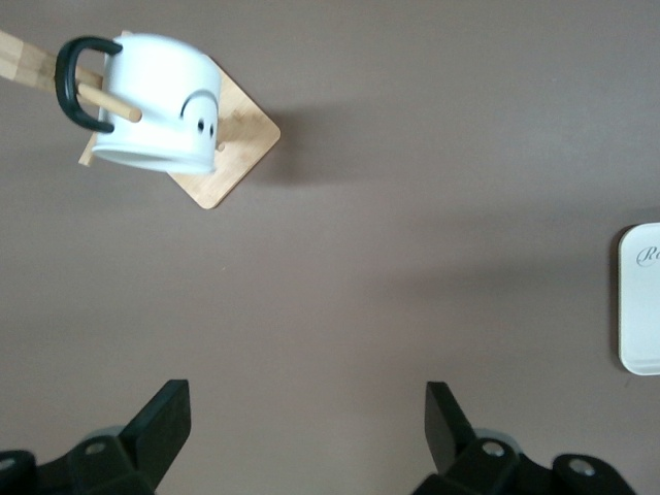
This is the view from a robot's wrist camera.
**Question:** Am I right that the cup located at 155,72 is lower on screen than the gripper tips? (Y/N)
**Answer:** N

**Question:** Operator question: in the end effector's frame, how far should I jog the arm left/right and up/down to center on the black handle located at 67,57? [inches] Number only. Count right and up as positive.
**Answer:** (-6.3, 7.0)

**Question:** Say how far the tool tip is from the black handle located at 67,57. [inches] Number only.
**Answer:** 10.4

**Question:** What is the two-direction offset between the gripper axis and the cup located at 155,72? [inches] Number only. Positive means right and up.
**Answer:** (-4.7, 7.1)

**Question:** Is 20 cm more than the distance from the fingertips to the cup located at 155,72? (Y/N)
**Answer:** N

